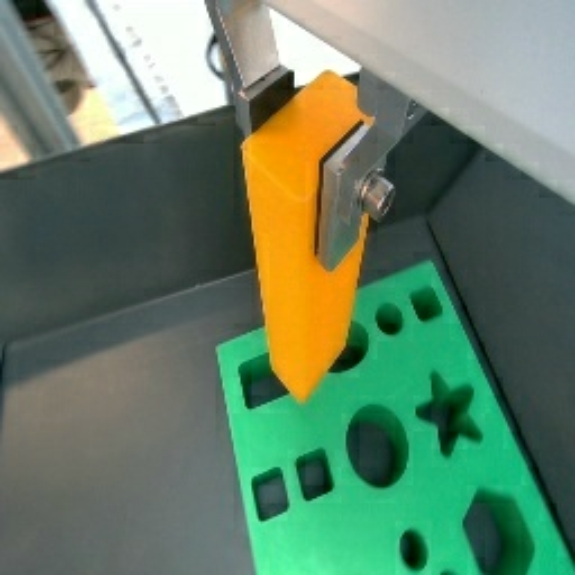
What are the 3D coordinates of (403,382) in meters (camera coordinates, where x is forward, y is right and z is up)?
(0.316, 0.110, -0.065)

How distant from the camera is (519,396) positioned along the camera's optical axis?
34.1 centimetres

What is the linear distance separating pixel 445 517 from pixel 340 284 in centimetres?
19.8

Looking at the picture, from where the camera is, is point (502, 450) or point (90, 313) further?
point (90, 313)

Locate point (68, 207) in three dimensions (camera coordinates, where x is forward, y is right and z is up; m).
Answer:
(0.330, -0.202, 0.057)

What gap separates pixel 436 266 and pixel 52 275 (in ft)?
1.404

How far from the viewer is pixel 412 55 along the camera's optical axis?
74 millimetres

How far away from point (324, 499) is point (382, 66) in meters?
0.265

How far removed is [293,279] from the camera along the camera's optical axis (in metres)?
0.150

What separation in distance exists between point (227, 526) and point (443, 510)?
0.188 m

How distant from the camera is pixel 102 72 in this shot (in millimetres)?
397

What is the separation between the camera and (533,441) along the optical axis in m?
0.329

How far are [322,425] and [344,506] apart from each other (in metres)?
0.051

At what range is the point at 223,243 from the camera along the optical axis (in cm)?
39.6

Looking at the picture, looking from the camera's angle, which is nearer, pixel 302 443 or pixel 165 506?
pixel 302 443

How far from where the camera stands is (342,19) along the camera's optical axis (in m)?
0.083

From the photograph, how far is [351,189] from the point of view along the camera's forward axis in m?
0.119

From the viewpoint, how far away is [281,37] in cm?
41.7

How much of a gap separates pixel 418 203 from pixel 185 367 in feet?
1.023

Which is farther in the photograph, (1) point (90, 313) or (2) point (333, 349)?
(1) point (90, 313)

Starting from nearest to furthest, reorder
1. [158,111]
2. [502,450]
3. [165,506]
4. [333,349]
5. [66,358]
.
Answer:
1. [333,349]
2. [502,450]
3. [165,506]
4. [66,358]
5. [158,111]

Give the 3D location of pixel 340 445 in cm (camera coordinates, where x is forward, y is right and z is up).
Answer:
(29.9, 5.1, -10.2)

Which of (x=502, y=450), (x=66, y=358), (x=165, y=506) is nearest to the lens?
(x=502, y=450)
